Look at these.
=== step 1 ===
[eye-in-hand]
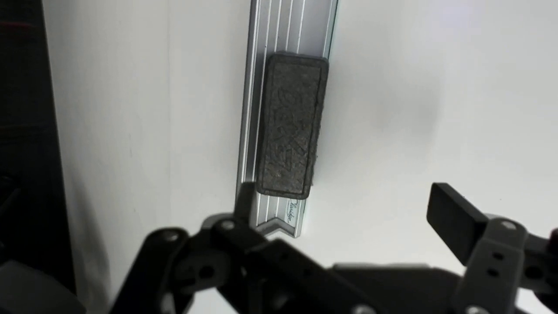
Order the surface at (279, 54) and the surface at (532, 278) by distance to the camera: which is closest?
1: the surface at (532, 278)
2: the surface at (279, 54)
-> 1
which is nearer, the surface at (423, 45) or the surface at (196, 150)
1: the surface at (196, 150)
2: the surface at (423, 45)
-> 2
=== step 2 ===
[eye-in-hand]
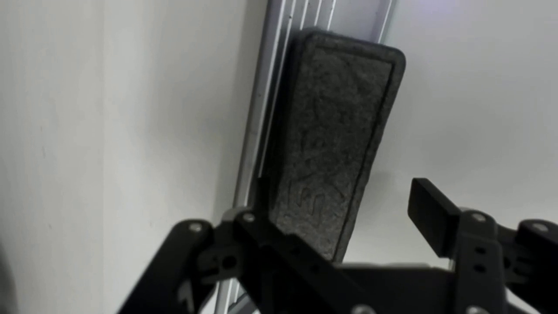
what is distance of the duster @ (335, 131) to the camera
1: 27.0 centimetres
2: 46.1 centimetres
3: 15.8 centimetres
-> 3
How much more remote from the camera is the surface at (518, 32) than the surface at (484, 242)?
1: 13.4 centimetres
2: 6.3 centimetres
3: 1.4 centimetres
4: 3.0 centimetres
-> 2
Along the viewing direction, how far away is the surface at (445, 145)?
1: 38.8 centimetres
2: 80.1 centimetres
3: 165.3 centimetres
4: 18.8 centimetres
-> 4
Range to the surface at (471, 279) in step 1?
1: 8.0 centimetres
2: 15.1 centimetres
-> 1
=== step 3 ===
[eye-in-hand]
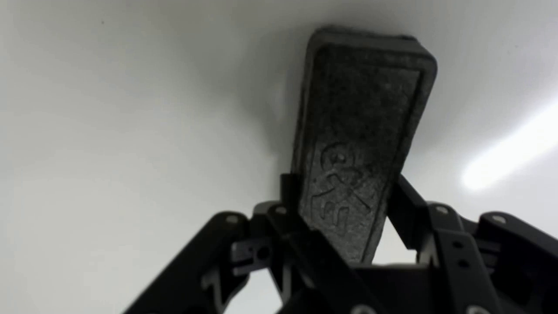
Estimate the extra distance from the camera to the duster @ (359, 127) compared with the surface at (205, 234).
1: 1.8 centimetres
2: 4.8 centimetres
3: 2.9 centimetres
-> 3
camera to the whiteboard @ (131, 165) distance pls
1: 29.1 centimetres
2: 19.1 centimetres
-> 2
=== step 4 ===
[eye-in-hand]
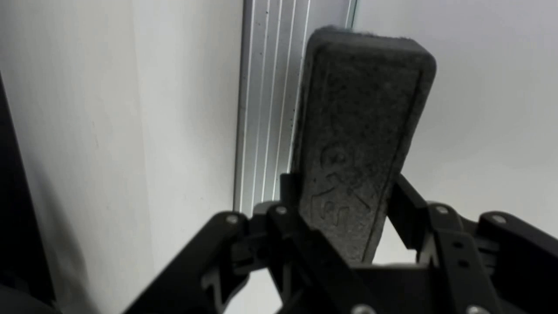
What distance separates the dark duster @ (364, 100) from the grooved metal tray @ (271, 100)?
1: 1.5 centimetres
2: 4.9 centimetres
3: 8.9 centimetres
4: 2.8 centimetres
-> 3
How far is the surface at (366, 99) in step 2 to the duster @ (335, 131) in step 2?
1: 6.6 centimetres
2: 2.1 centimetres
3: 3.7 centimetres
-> 2
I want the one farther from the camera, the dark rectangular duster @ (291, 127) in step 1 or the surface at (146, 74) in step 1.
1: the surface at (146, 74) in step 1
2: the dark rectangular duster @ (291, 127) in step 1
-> 1
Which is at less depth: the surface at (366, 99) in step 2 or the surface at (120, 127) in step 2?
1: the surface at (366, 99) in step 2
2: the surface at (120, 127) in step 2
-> 1
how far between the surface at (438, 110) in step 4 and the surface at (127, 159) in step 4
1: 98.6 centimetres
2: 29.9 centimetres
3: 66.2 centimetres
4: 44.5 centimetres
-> 4
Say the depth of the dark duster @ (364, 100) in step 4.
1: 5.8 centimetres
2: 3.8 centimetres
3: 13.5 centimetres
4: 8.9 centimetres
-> 3
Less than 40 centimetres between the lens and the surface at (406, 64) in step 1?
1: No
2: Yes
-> 2
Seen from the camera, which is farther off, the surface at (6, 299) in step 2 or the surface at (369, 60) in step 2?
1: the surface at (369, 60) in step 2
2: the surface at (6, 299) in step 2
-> 2
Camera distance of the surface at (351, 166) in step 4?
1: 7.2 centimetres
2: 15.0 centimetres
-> 2
